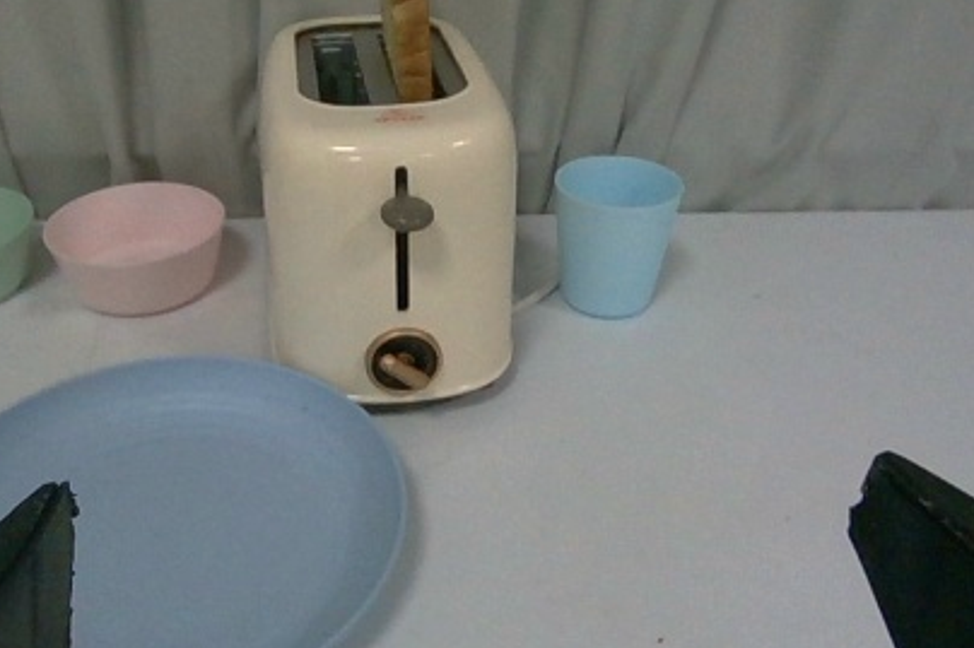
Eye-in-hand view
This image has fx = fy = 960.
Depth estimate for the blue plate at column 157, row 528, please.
Estimated at 45.2 centimeters.

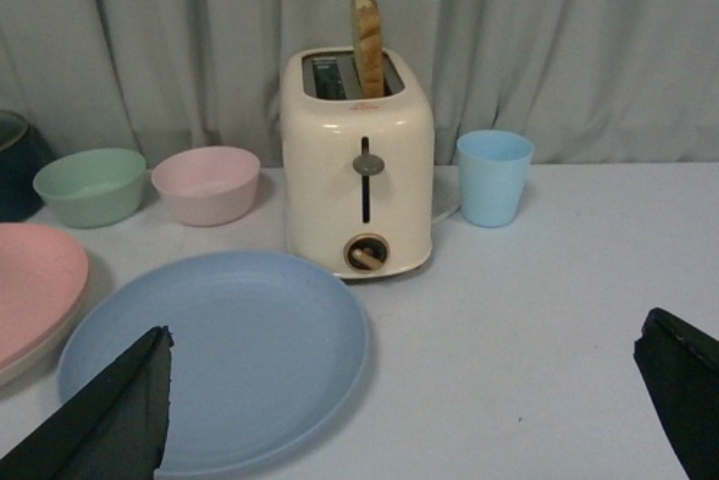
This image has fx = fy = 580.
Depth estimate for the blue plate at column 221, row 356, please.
Estimated at 44.9 centimeters.

